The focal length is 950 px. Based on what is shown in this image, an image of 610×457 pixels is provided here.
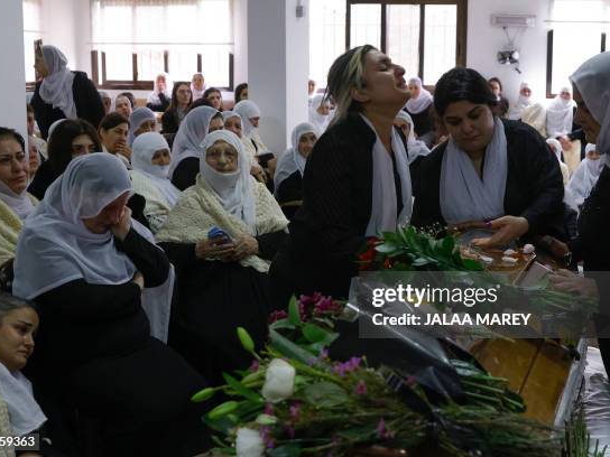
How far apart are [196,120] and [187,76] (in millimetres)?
10894

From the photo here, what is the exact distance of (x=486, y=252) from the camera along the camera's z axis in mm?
3140

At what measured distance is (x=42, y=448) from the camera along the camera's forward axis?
2944 mm

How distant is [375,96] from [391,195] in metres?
0.31

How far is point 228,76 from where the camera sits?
1740 centimetres

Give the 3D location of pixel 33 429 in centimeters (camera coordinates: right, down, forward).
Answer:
(-83, 62, 289)

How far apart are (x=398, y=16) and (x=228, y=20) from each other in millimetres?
3114

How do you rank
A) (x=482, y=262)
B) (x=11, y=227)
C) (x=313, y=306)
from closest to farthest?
(x=313, y=306)
(x=482, y=262)
(x=11, y=227)

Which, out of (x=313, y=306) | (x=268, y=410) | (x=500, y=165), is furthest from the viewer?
(x=500, y=165)

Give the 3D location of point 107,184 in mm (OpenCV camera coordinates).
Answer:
(-763, -171, 3644)

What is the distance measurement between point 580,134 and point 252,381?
13.3 metres

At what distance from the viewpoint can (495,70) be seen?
1692cm

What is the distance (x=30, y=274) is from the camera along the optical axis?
3503 mm

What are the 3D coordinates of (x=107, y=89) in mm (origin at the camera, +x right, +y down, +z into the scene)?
(-3663, -2584, 17501)

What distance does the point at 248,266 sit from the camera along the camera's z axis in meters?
4.69

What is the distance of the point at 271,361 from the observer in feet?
5.43

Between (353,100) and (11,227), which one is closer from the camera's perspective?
(353,100)

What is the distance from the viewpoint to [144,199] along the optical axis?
4.81 metres

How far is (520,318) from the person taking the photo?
8.17 feet

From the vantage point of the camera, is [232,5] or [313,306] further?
[232,5]

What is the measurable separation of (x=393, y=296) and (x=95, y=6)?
16399 millimetres

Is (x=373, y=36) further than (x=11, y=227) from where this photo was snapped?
Yes

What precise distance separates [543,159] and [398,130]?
553 millimetres
